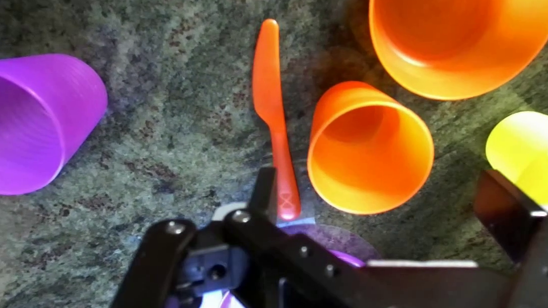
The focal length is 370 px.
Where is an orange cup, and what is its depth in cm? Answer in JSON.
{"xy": [371, 156], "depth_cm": 28.9}
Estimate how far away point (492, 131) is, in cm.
31.0
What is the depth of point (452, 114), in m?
0.306
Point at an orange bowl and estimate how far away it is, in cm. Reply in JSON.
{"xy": [464, 15], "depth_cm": 26.9}
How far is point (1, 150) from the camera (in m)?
0.240
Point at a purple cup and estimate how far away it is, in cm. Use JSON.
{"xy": [36, 121], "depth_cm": 27.0}
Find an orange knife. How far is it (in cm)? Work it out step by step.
Pixel: (278, 110)
Opposite edges: (261, 26), (285, 221)
Apparent size = √((285 - 261)² + (221 - 26)²) = 196 px
True size ≈ 16.8 cm
Distance from the camera = focal length × true size / apparent size = 370 × 16.8 / 196 = 31.7 cm
